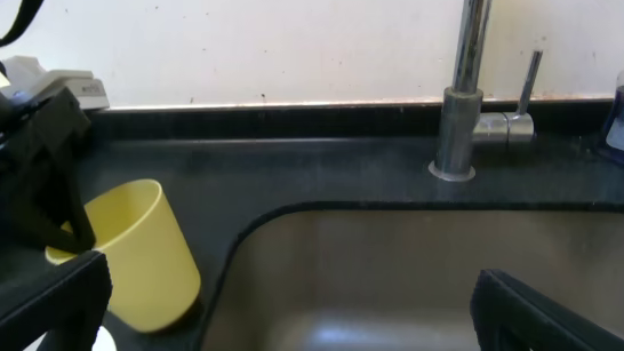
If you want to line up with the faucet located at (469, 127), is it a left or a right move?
right
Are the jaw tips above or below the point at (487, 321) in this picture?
above
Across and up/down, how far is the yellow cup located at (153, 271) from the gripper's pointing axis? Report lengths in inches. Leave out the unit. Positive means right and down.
-3.5, 4.1
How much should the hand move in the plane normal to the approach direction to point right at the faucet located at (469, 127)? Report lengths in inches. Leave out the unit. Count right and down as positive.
6.8, 3.2
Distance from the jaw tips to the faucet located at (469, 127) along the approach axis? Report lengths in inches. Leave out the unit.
10.8
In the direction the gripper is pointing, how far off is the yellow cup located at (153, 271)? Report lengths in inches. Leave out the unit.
3.9
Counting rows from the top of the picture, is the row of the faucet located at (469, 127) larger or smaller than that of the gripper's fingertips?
smaller
